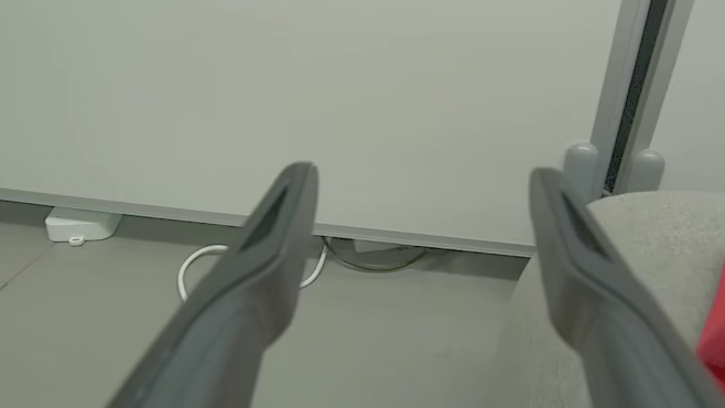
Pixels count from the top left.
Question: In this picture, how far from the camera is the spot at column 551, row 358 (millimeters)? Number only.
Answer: 285

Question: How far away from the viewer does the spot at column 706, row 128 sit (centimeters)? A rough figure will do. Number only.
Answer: 59

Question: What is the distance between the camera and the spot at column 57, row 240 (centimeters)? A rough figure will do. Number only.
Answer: 87

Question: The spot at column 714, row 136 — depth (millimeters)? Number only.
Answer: 589

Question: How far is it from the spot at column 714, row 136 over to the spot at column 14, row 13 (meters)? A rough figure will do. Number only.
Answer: 0.86

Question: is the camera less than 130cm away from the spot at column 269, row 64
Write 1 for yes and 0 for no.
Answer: 1

